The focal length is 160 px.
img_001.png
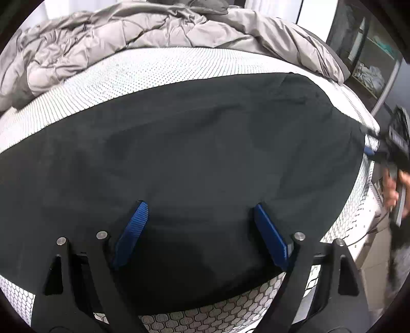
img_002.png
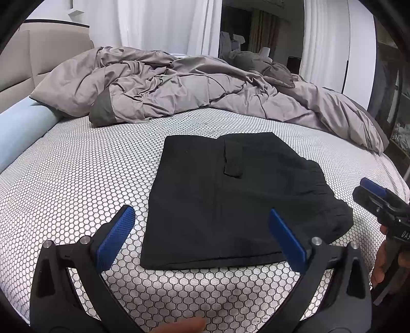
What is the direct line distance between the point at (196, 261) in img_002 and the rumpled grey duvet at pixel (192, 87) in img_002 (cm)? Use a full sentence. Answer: Taking depth into account, the point at (196, 261) in img_002 and the rumpled grey duvet at pixel (192, 87) in img_002 are 68 centimeters apart.
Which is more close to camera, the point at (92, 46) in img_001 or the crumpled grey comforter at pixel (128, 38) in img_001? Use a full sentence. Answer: Of the point at (92, 46) in img_001 and the crumpled grey comforter at pixel (128, 38) in img_001, the shallower in depth is the point at (92, 46) in img_001.
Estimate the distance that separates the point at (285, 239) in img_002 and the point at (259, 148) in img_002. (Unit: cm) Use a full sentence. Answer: The estimated distance from the point at (259, 148) in img_002 to the point at (285, 239) in img_002 is 28 centimeters.
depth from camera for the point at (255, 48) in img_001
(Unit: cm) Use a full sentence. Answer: Measured from the camera, the point at (255, 48) in img_001 is 51 centimeters away.
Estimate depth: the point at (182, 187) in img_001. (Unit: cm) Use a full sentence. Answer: The picture puts the point at (182, 187) in img_001 at a depth of 13 centimeters.
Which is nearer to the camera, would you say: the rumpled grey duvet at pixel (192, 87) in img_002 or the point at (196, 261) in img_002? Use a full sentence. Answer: Comparing the rumpled grey duvet at pixel (192, 87) in img_002 with the point at (196, 261) in img_002, the nearer to the camera is the point at (196, 261) in img_002.
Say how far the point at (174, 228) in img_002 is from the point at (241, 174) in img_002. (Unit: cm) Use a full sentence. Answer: The distance from the point at (174, 228) in img_002 to the point at (241, 174) in img_002 is 14 centimeters.
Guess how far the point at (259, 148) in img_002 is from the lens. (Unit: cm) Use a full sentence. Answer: The point at (259, 148) in img_002 lies at roughly 33 centimeters from the camera.
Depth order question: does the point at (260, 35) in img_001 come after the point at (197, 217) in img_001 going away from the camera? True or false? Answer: true
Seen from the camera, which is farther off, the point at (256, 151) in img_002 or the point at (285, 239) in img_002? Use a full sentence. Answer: When the point at (256, 151) in img_002 and the point at (285, 239) in img_002 are compared by camera distance, the farther is the point at (256, 151) in img_002.
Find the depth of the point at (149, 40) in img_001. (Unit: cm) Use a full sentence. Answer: The distance from the camera to the point at (149, 40) in img_001 is 46 centimeters.
